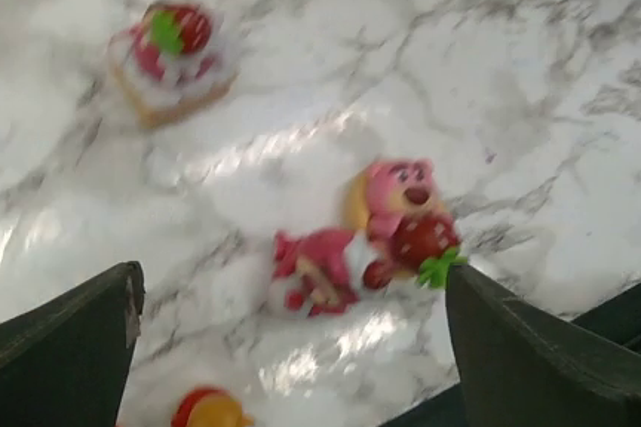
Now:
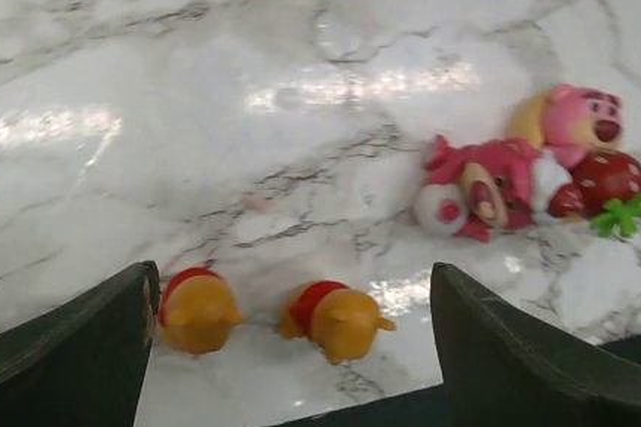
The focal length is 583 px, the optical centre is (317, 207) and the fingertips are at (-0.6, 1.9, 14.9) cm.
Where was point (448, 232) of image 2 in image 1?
[303, 315]
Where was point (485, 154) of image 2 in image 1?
[310, 246]
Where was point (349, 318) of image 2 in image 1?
[211, 425]
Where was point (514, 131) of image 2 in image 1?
[345, 210]
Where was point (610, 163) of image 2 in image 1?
[418, 228]
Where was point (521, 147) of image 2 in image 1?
[332, 236]
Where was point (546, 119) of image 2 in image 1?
[368, 195]
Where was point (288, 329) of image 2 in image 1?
out of view
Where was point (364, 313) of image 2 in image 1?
[227, 416]
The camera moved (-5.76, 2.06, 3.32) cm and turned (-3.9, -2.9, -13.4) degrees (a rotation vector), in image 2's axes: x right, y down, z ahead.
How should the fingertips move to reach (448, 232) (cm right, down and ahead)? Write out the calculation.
Match in image 1: (303, 315)
Lens distortion: small
With the camera's turn undone = (303, 315) rotated by (3.9, 2.9, 13.4) degrees = (312, 272)
Parallax in x = 312 - 448 = -136 px
Pixels from centre = 312 - 317 = -5 px
Depth = (focal length · move right - pixels from centre · move ahead) / parallax = (583 · (-5.76) - (-5) · 3.32) / (-136) = (-3358.08 - (-16.6)) / (-136) = -3341.48 / (-136) = 24.6 cm
Right of the camera = (x - centre x) · depth / focal length = (448 - 317) · 24.6 / 583 = 5.5 cm
Down from the camera = (y - centre y) · depth / focal length = (232 - 207) · 24.6 / 583 = 1.1 cm
From the fingertips = (right, down, depth) - fingertips = (5.5, 1.1, 24.6) - (-0.6, 1.9, 14.9) = (6.1, -0.8, 9.7) cm
If I closed now, would that point be between the fingertips? no
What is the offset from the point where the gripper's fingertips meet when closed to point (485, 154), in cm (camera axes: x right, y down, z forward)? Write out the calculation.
Match in image 1: (310, 246)
Lens distortion: small
With the camera's turn undone = (310, 246) rotated by (3.9, 2.9, 13.4) degrees = (335, 207)
Parallax in x = 335 - 485 = -150 px
Pixels from centre = 335 - 317 = 18 px
Depth = (focal length · move right - pixels from centre · move ahead) / parallax = (583 · (-5.76) - 18 · 3.32) / (-150) = (-3358.08 - 59.76) / (-150) = -3417.84 / (-150) = 22.8 cm
Right of the camera = (x - centre x) · depth / focal length = (485 - 317) · 22.8 / 583 = 6.6 cm
Down from the camera = (y - centre y) · depth / focal length = (154 - 207) · 22.8 / 583 = -2.1 cm
From the fingertips = (right, down, depth) - fingertips = (6.6, -2.1, 22.8) - (-0.6, 1.9, 14.9) = (7.2, -4.0, 7.9) cm
If I closed now, would that point be between the fingertips? no
